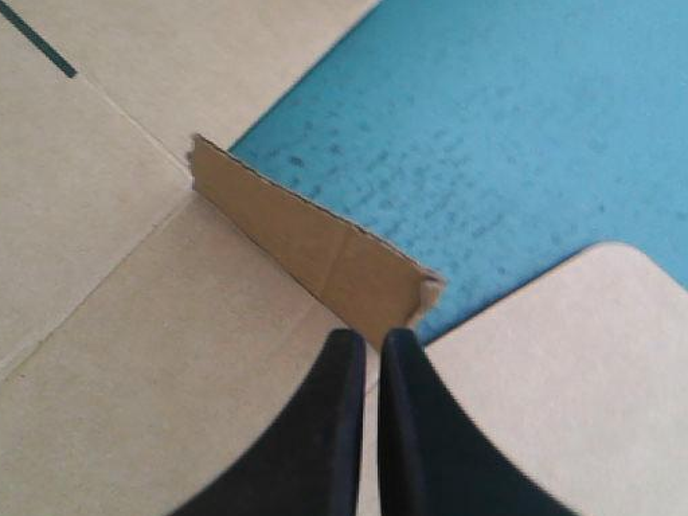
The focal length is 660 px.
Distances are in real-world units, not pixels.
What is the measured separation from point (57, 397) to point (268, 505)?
200 millimetres

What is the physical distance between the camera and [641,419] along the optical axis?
258mm

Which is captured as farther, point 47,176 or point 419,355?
point 47,176

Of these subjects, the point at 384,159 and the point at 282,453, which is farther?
the point at 384,159

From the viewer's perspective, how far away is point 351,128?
258 mm

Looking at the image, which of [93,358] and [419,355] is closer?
[419,355]

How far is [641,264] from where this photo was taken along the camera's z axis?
0.857 ft

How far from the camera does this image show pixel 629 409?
25.8 cm

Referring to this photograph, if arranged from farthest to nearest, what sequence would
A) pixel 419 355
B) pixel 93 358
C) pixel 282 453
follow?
pixel 93 358, pixel 419 355, pixel 282 453

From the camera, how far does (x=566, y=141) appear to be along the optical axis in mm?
263

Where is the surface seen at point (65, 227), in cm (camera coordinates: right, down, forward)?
(-10.2, -1.1, 24.9)

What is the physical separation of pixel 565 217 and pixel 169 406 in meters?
0.166

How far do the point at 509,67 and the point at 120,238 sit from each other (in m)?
0.166

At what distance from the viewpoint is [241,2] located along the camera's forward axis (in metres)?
0.258

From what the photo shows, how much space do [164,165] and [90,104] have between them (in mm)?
36

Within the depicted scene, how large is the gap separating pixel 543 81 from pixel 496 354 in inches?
4.38

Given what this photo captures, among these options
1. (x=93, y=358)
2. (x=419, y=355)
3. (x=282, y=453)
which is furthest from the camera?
(x=93, y=358)

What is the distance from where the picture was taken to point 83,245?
249mm

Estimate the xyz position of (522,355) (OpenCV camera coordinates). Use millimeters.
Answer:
(68, 37, 256)

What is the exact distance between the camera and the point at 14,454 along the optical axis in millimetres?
243

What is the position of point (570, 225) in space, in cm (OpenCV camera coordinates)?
(9.0, -1.3, 26.1)

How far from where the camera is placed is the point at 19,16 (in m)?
0.253

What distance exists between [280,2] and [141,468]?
0.182 meters
